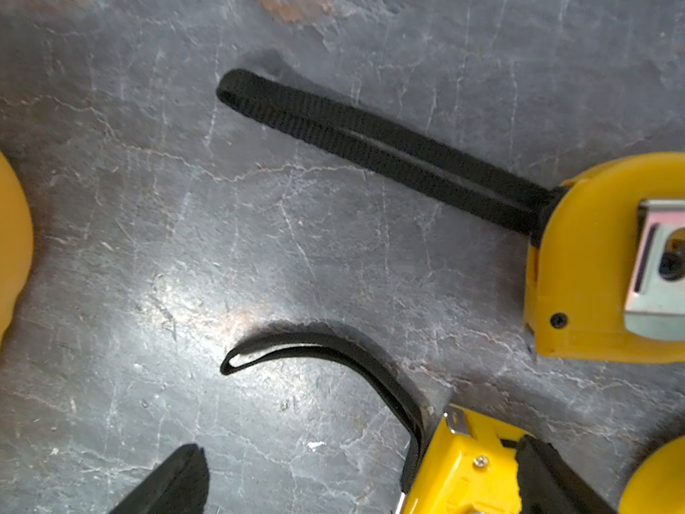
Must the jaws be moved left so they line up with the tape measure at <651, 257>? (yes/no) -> No
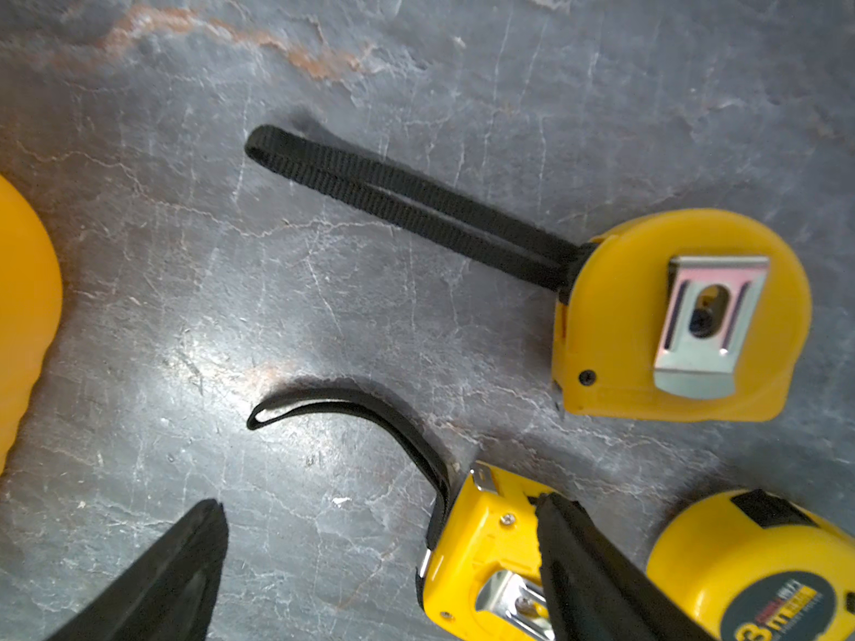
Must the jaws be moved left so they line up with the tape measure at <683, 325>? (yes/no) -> No
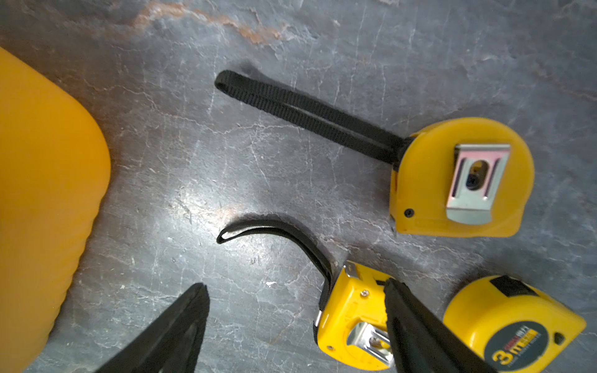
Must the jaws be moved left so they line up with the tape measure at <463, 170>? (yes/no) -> No
